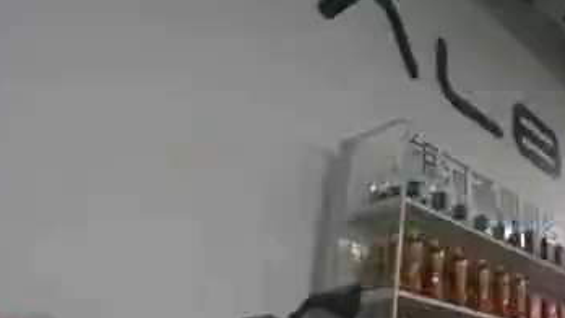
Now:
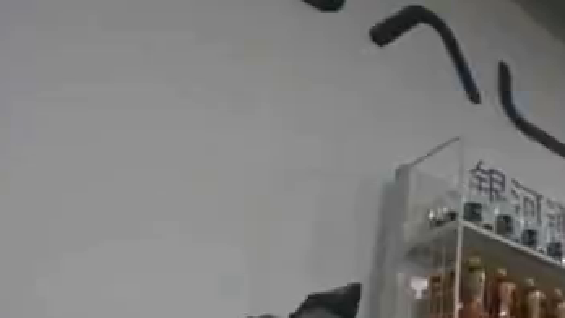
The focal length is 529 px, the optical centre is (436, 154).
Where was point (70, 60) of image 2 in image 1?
out of view
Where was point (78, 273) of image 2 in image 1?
out of view
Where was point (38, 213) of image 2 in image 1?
out of view
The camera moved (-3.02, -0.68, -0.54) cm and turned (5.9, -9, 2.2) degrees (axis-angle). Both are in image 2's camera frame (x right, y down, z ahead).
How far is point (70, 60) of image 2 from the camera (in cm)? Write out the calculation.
Match in image 1: out of view, so can't triangulate
Depth: about 59.1 cm
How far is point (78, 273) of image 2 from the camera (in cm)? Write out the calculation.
Match in image 1: out of view, so can't triangulate
Depth: about 49.8 cm
